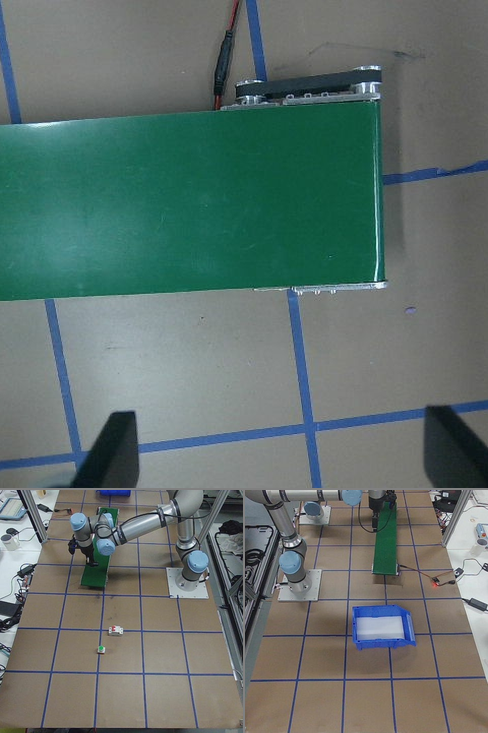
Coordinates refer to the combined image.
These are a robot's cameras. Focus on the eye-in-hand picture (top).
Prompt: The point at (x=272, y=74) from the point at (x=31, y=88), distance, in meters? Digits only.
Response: 0.236

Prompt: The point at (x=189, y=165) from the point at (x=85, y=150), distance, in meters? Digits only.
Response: 0.090

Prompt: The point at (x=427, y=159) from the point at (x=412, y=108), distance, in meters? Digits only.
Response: 0.052

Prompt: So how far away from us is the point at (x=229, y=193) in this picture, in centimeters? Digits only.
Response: 40.1

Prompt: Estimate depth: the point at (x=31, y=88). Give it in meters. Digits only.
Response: 0.460

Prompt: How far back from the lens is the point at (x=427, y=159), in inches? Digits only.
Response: 17.9

